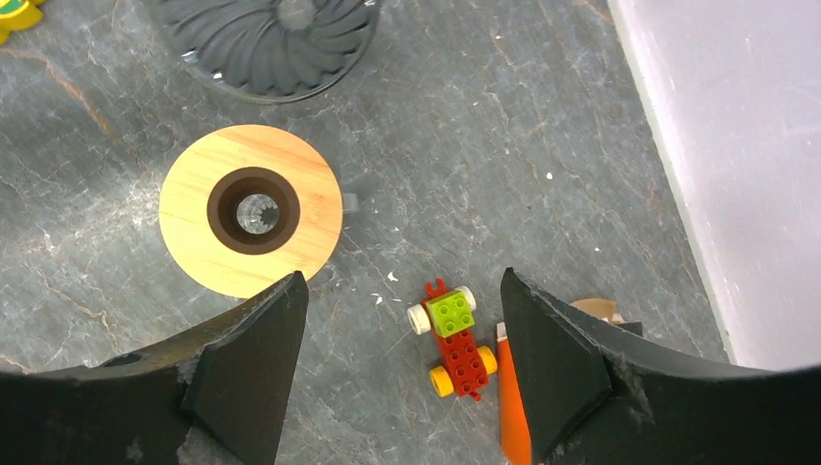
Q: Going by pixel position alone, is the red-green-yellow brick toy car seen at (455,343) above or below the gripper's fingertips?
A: Below.
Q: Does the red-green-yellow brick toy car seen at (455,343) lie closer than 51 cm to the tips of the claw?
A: Yes.
